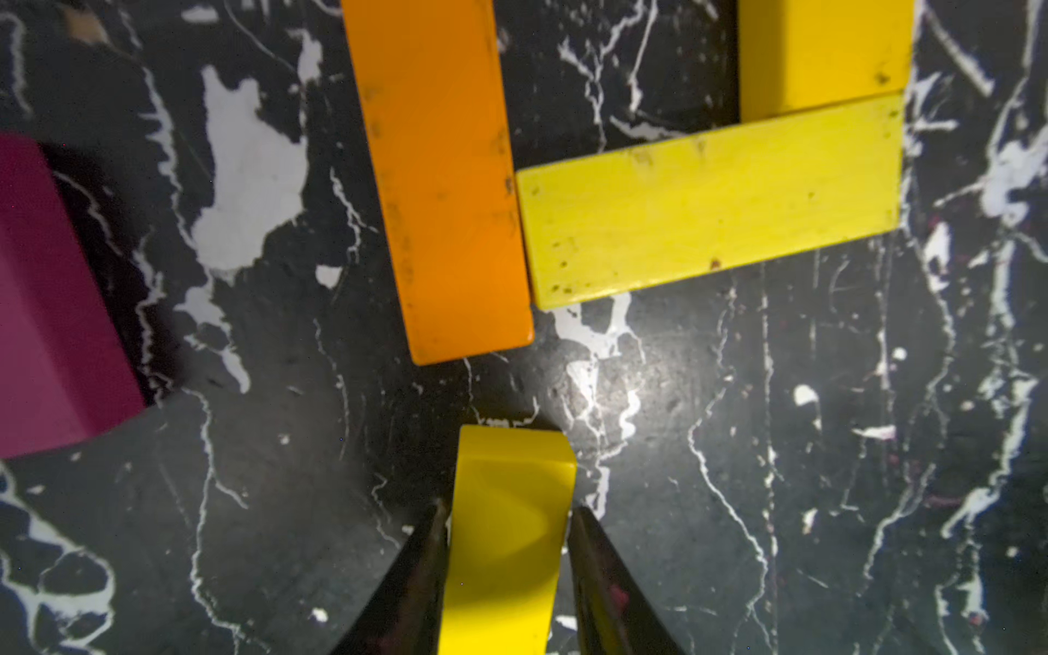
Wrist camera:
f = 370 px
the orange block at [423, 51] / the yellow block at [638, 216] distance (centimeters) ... 5.3
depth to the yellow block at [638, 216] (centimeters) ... 8.0
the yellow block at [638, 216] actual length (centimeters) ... 8.8
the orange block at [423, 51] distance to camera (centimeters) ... 7.0
